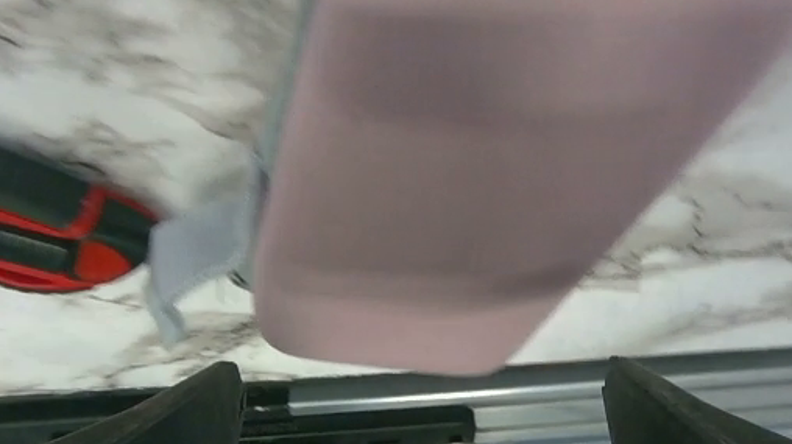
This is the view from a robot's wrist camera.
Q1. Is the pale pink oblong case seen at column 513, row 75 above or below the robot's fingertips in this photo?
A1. In the photo, the pale pink oblong case seen at column 513, row 75 is above the robot's fingertips.

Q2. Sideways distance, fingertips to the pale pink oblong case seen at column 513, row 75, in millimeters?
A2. For the pale pink oblong case seen at column 513, row 75: 16 millimeters right.

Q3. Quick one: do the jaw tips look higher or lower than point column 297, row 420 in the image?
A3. The jaw tips are higher in the image.

